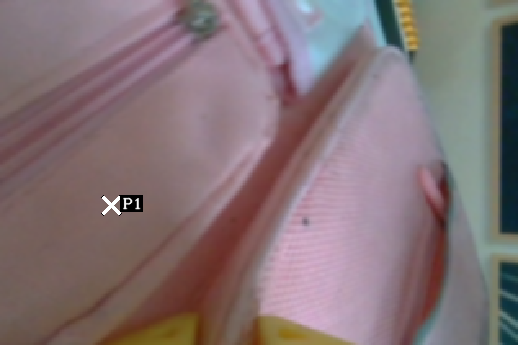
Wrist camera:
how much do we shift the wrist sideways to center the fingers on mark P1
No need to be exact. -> Around 3 cm to the left.
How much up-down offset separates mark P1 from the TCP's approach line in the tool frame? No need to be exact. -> Mark P1 is 3 cm up.
